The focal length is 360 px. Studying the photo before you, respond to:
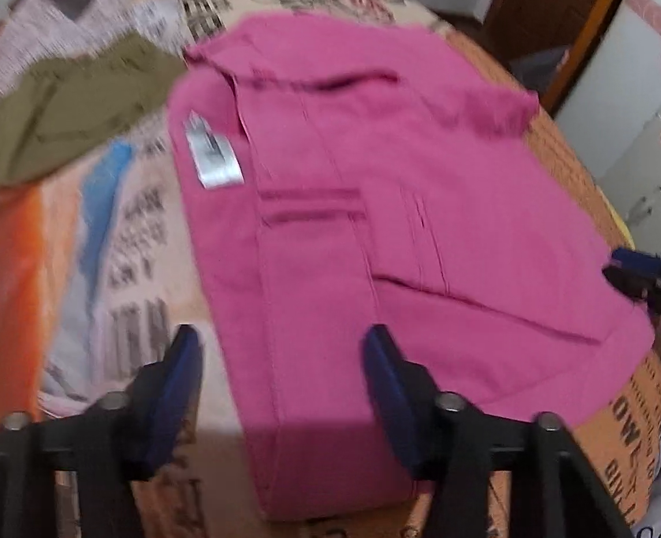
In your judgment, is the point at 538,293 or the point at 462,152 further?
the point at 462,152

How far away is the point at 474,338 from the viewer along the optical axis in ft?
0.415

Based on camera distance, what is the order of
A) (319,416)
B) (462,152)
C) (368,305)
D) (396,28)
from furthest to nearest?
(396,28)
(462,152)
(368,305)
(319,416)

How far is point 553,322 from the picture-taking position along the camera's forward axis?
0.136 metres

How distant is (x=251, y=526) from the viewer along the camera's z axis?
0.088 meters

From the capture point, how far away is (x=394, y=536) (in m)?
0.087

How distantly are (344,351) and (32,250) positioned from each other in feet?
0.742

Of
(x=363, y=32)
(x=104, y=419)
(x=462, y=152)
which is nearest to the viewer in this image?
(x=104, y=419)

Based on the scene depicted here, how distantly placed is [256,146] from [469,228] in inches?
4.39

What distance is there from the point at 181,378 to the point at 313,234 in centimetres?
7.5

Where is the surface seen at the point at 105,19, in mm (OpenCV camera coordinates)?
(-321, -367, 347)

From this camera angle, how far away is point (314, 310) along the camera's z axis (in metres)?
0.125

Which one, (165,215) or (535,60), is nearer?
(165,215)

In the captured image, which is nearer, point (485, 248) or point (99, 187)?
point (485, 248)

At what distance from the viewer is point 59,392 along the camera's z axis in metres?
0.122

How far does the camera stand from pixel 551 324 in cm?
13.4

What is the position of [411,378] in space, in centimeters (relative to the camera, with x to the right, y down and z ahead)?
(2.2, 2.9, 9.1)

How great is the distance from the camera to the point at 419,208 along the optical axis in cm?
16.4

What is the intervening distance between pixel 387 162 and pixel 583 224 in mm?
172

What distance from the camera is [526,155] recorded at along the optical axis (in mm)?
281

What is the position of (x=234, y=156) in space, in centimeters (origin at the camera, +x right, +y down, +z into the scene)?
(-4.3, -5.1, 15.1)

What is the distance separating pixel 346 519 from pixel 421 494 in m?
0.025

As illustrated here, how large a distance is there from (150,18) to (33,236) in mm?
391
